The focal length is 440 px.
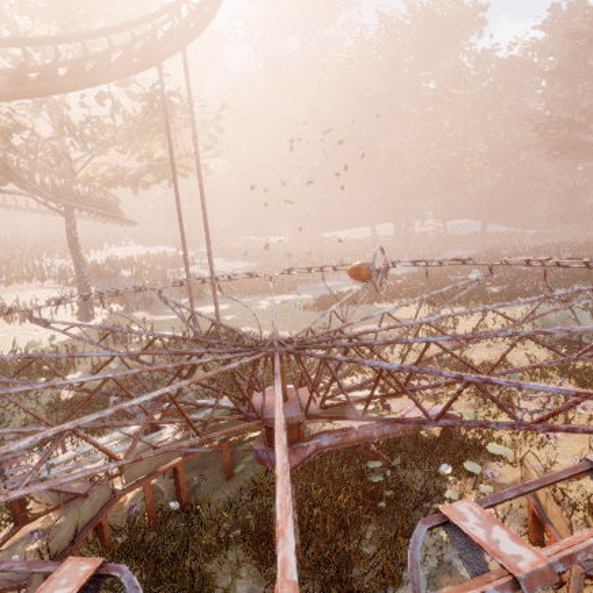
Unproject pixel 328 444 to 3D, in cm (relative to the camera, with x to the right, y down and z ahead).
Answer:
(49, 220, 637)

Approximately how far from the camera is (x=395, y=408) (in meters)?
9.78

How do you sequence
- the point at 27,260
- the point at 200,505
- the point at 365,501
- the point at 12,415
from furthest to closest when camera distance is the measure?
the point at 27,260 > the point at 12,415 > the point at 200,505 > the point at 365,501

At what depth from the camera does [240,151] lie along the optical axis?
5936cm

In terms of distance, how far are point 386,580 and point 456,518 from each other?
18.2ft

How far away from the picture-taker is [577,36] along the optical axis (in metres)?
45.5

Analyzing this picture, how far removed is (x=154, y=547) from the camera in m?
7.36

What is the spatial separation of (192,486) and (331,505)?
13.0 feet

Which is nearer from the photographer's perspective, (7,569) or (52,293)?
(7,569)

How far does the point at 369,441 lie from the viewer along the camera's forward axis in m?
7.31

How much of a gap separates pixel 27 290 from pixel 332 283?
22.2 metres

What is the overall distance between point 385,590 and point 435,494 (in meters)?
2.29

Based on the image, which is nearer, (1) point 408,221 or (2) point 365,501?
(2) point 365,501

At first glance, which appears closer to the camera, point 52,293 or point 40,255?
point 52,293

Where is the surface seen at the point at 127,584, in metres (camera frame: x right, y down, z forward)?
(-0.37, 0.64, 0.96)

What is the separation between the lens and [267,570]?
20.4ft

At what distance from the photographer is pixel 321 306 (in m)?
24.0

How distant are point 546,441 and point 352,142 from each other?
52.9m

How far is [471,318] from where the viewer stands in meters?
18.9

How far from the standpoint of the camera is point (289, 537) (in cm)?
151

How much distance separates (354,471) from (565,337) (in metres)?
11.6

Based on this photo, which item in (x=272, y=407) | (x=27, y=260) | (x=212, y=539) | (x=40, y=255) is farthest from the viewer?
(x=40, y=255)

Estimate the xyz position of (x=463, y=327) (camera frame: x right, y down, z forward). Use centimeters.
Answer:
(700, 131, 1788)
